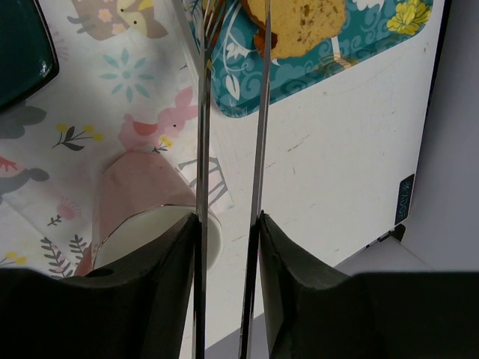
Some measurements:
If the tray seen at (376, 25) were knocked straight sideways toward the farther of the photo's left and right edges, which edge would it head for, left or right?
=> left
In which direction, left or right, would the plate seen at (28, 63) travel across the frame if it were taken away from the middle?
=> left
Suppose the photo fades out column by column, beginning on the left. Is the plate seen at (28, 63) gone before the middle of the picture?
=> yes
